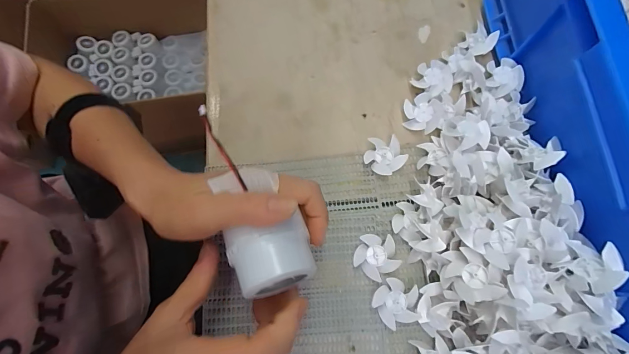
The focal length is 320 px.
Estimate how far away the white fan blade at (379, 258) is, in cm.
28.7
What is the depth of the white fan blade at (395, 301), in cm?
27.9
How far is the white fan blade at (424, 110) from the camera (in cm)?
32.1
